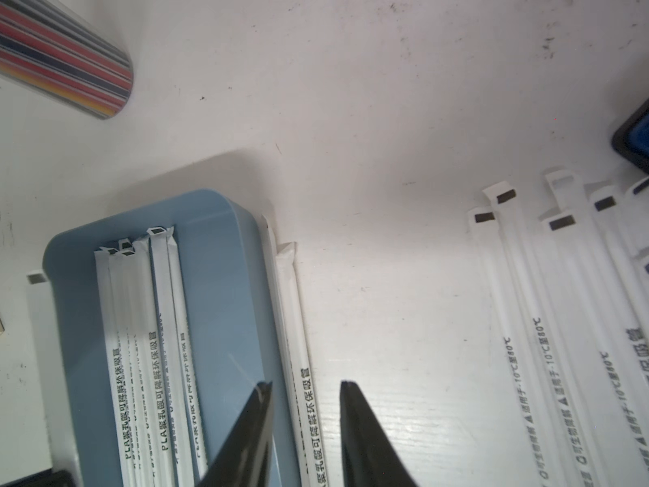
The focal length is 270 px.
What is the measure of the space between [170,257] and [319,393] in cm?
15.0

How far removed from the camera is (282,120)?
19.6 centimetres

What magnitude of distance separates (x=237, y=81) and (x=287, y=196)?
0.093 m

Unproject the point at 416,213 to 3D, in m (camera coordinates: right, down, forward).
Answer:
(0.057, -0.018, 0.179)

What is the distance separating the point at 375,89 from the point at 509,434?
21.2cm

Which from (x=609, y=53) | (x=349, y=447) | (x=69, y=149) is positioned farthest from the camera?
(x=69, y=149)

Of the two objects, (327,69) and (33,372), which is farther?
(33,372)

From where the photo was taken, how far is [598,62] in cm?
16.3

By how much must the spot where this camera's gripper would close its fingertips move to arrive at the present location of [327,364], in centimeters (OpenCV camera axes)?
(1.0, 2.7, 9.5)

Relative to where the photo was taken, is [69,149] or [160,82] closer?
[160,82]

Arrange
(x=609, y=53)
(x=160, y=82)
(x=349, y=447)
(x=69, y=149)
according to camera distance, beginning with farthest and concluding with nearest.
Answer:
(x=69, y=149) → (x=160, y=82) → (x=609, y=53) → (x=349, y=447)

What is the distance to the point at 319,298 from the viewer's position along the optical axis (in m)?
0.190

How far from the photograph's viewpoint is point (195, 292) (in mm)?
206

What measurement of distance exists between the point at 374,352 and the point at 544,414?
0.309ft

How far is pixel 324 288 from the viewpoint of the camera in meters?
0.190

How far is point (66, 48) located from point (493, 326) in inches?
13.23

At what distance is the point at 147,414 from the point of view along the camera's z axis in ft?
0.698

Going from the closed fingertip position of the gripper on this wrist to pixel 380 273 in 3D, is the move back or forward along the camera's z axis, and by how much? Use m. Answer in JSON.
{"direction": "forward", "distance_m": 0.088}

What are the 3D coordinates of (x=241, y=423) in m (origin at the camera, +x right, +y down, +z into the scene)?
(-0.023, 0.046, 0.073)

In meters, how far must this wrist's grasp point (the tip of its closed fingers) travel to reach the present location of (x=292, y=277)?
0.102

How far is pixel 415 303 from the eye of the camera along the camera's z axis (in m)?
0.179

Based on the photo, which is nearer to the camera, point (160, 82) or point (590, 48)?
point (590, 48)

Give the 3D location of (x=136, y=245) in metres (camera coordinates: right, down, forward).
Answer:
(-0.159, 0.001, 0.214)

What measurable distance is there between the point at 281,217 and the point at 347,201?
0.156 ft

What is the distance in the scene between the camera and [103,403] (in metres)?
0.218

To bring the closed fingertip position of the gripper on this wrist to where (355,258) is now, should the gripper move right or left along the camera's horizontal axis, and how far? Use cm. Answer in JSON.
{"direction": "right", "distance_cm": 2.9}

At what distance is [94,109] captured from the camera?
0.214 meters
